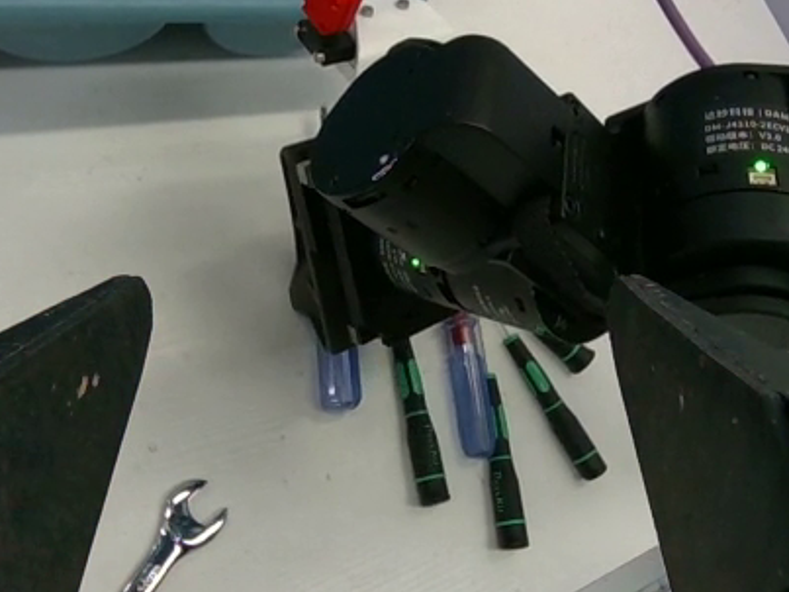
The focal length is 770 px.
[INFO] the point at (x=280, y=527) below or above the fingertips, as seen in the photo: below
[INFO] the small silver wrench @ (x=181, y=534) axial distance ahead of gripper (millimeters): 23
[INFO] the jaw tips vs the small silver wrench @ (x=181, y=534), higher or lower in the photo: higher
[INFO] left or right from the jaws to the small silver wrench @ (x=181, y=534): left
